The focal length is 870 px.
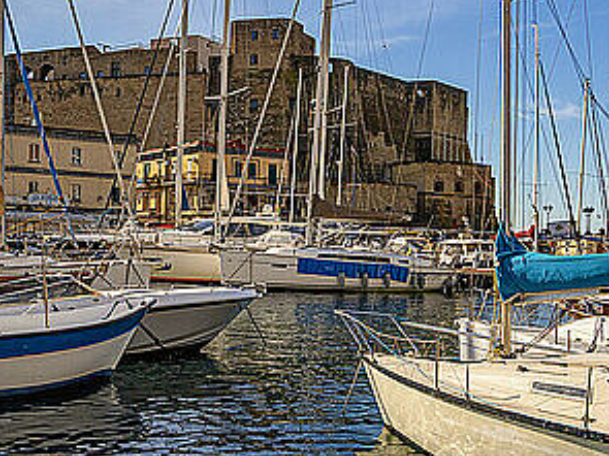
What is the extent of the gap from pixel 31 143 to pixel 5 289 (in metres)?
40.3

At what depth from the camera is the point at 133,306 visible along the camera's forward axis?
1471 centimetres

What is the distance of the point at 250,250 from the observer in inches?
1288

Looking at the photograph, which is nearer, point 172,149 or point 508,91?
point 508,91

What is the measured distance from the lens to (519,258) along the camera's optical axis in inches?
401

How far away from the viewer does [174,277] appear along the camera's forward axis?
92.7 ft

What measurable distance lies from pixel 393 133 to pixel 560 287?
233ft

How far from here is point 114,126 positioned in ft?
233

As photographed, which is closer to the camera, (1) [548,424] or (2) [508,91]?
(1) [548,424]

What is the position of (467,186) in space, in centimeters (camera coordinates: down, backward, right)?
(-371, -7766, 1425)

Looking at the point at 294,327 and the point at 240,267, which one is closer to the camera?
the point at 294,327

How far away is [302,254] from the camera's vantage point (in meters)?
33.1

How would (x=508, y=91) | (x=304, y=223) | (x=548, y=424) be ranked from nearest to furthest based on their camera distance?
1. (x=548, y=424)
2. (x=508, y=91)
3. (x=304, y=223)

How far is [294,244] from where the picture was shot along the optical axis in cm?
3472

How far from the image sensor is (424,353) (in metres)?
13.1

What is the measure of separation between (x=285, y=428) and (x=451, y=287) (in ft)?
83.2

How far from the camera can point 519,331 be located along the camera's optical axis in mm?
14089

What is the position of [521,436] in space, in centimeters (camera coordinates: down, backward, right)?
(202, -891, 210)

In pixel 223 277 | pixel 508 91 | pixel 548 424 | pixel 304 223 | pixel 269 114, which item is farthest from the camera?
pixel 269 114

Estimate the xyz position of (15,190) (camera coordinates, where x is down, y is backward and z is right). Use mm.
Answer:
(-2310, -53528, -18209)

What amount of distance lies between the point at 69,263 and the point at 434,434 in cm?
1169

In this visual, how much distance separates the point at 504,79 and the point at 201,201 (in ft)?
139

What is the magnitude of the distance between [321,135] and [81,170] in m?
27.4
